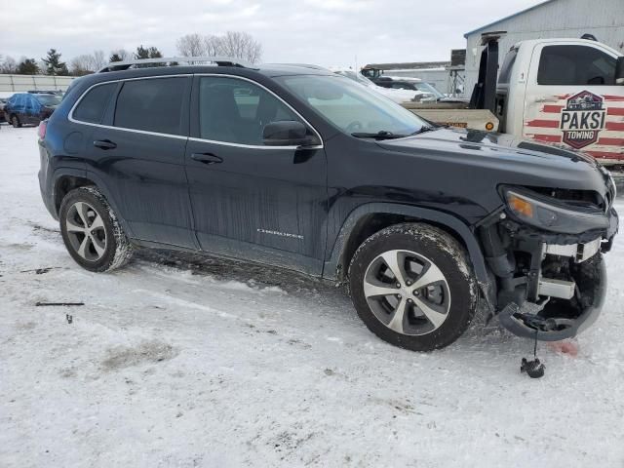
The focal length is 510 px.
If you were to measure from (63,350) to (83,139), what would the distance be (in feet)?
6.25

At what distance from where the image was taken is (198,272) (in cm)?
444

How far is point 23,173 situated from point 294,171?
8611 millimetres

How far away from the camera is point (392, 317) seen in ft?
10.0

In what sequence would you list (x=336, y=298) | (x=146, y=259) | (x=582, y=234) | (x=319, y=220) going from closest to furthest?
(x=582, y=234)
(x=319, y=220)
(x=336, y=298)
(x=146, y=259)

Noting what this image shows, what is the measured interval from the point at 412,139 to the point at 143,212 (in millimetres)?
2145

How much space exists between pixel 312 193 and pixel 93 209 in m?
2.14

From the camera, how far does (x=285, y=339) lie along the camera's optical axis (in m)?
3.23

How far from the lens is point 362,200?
3.04 m

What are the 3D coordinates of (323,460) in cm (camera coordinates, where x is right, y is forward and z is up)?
(5, 220, -99)

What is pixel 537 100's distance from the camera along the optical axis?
7.18 metres

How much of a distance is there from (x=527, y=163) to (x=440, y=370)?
4.09 ft

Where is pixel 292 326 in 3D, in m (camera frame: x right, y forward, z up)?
(-0.14, 3.42, -0.62)

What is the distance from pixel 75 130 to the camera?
429 centimetres

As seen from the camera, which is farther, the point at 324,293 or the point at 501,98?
the point at 501,98

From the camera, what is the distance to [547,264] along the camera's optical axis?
114 inches

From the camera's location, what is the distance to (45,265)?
4605mm

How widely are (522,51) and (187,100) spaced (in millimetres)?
5704

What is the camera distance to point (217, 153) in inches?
138

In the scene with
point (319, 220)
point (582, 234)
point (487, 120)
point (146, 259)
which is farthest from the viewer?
point (487, 120)

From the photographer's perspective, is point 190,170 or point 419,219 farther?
point 190,170

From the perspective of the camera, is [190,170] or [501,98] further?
[501,98]

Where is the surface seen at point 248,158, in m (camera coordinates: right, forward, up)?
(-0.43, 3.38, 0.50)
